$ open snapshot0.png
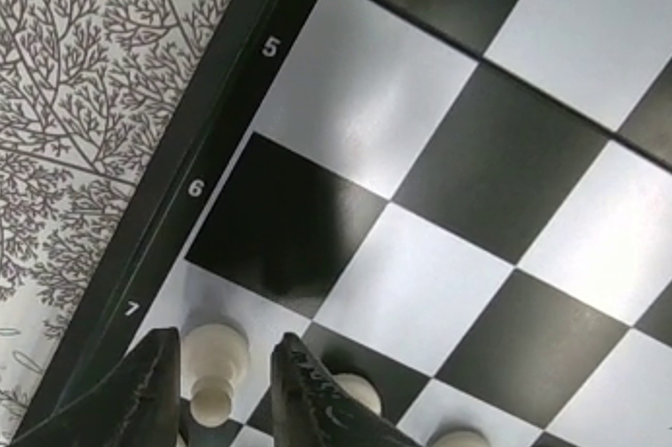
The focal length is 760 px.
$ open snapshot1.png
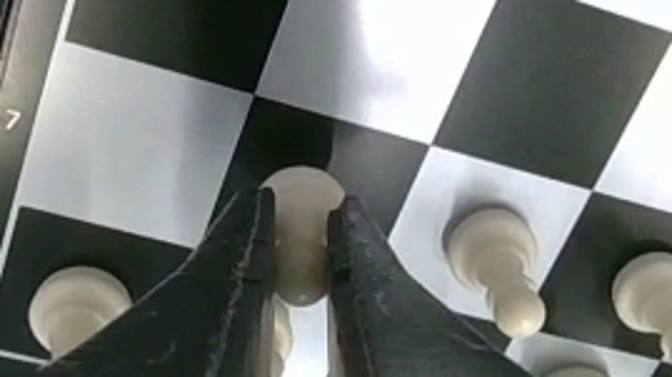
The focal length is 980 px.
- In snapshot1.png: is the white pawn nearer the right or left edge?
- Right.
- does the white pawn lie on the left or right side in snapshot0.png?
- Left.
